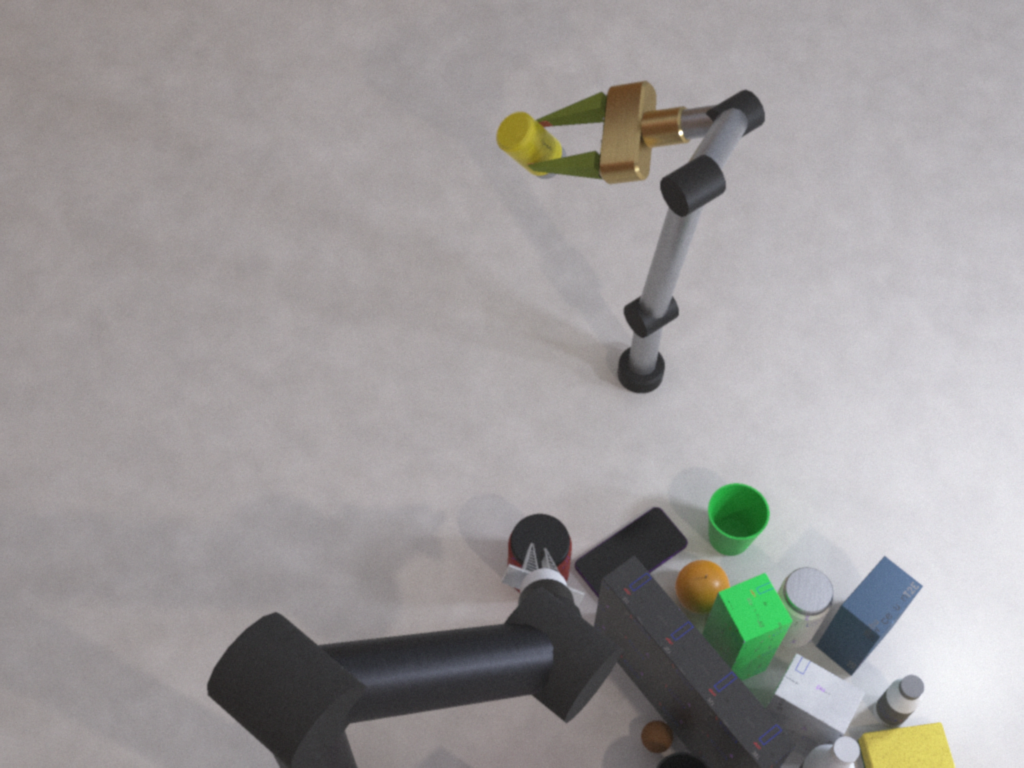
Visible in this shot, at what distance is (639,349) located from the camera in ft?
6.613

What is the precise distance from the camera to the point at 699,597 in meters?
1.875

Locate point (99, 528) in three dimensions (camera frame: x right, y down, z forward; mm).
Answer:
(-600, 210, 1985)

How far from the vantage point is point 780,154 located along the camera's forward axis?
2330mm

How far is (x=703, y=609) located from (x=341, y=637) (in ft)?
1.655

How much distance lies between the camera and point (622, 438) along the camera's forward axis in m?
2.062

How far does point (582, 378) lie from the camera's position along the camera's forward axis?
2113 mm

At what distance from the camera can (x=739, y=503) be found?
6.429ft

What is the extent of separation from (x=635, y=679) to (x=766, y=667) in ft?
0.595

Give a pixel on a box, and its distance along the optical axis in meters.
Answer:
(747, 625), 1.706 meters

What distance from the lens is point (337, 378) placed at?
2.110 metres

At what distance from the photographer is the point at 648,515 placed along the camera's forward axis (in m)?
1.991

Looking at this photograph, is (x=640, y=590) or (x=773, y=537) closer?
(x=640, y=590)

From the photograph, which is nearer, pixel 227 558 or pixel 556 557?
pixel 556 557

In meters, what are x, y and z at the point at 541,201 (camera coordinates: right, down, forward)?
(0.049, -0.304, 2.278)

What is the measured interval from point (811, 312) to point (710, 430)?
275 mm

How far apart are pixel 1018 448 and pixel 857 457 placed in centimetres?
24.5
